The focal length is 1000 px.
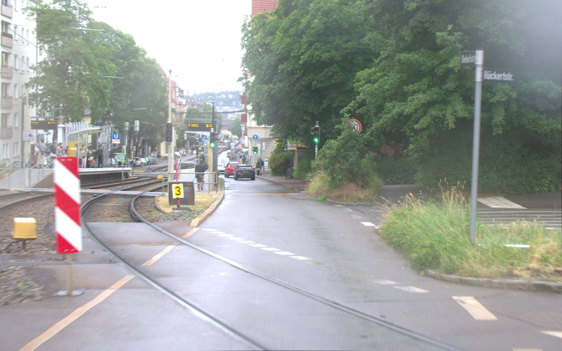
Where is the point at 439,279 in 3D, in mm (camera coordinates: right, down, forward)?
(1933, 1287, 12121)

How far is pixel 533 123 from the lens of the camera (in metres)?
30.9

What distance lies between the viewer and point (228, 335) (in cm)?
806

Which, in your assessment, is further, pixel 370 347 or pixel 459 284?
pixel 459 284

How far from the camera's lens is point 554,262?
12430mm

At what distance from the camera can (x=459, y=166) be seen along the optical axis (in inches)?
1222

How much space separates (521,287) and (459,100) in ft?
62.1

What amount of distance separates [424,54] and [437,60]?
0.47 metres

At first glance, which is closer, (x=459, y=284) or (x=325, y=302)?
(x=325, y=302)

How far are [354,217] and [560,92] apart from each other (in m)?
8.26

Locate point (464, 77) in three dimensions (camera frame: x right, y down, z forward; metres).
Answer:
(5.48, -2.79, 29.64)

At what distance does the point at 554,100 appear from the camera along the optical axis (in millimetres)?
29580

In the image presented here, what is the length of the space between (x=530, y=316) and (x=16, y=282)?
573 cm

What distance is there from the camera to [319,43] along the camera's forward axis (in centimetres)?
5065

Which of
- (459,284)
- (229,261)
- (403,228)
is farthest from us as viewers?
(403,228)

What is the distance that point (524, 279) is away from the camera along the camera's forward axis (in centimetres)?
1163

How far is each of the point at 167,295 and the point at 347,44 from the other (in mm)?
42978

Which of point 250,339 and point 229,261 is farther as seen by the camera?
point 229,261

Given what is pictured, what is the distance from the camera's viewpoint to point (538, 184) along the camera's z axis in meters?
31.4

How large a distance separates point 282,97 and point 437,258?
41.9m

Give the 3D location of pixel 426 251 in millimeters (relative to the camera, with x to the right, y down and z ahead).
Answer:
(1942, 1050, 13271)

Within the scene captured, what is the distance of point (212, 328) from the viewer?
8457mm

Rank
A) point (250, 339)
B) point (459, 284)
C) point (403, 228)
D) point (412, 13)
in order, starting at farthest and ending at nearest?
1. point (412, 13)
2. point (403, 228)
3. point (459, 284)
4. point (250, 339)
